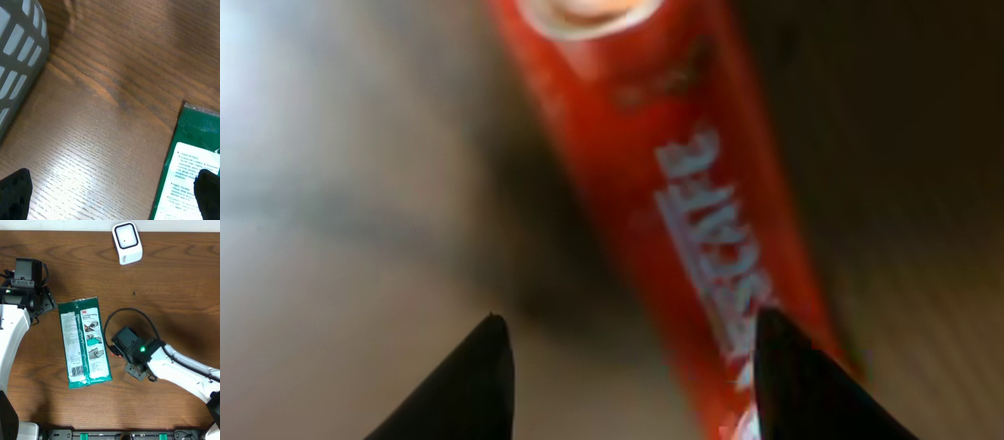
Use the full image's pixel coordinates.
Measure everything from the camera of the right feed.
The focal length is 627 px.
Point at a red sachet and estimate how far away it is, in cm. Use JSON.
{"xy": [626, 86], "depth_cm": 8.7}
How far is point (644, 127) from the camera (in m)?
0.09
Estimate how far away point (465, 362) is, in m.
0.08
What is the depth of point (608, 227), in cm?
9.7
